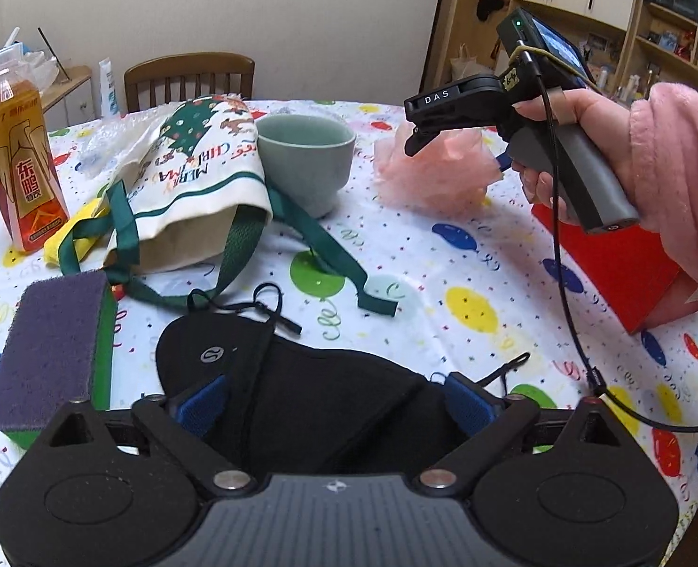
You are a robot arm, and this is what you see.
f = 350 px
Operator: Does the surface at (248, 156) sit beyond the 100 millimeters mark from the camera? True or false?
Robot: True
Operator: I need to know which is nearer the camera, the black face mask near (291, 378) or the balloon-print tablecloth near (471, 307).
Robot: The black face mask
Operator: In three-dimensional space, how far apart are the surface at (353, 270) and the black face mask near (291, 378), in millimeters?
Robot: Roughly 104 millimeters
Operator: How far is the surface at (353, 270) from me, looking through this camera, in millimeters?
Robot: Roughly 250 millimeters
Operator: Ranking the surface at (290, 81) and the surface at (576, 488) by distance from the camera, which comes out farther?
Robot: The surface at (290, 81)
